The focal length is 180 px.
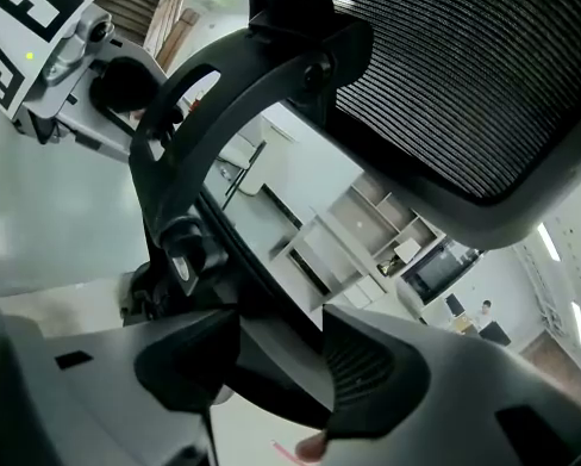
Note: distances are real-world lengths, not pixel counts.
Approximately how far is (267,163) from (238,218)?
647 millimetres

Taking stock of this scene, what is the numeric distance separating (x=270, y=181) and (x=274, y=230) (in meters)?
0.638

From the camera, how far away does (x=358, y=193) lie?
162.4 centimetres

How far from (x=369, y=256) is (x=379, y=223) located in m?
0.319

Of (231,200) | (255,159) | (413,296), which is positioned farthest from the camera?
(413,296)

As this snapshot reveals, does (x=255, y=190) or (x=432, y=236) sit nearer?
(x=432, y=236)

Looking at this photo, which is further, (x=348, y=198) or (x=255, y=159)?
(x=348, y=198)

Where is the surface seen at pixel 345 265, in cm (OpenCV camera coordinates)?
(54.0, 31.6, 172.3)

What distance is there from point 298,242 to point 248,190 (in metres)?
0.758

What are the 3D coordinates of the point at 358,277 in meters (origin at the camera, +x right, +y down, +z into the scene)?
(0.569, 0.369, 1.449)

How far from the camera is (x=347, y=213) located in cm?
172.9

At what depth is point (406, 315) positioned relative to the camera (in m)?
3.217

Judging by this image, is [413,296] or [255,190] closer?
[255,190]

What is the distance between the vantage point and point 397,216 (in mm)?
1490

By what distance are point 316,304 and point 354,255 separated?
80.9 centimetres

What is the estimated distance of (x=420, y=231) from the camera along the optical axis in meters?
1.412

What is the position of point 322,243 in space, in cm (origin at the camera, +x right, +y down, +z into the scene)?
(31.3, 10.8, 177.8)

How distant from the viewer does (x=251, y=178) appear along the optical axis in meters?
1.759

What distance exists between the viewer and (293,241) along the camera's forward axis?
173.2 centimetres

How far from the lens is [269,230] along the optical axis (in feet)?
5.817

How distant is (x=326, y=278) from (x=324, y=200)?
0.768 m

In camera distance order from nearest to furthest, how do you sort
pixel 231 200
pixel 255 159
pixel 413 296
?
1. pixel 255 159
2. pixel 231 200
3. pixel 413 296

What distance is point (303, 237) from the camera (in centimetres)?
180.1
